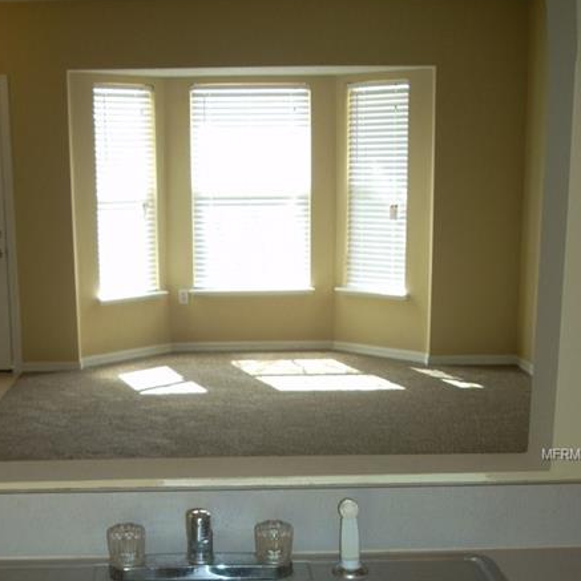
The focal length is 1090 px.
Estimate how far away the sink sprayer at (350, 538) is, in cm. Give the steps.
Endpoints: (350, 498), (350, 578)
Actual size ≈ 11.1 cm
Size in the image = 578 - 498 = 80 px
Distance from the camera = focal length * actual size / size in the image = 1090 * 11.1 / 80 = 151.2 cm
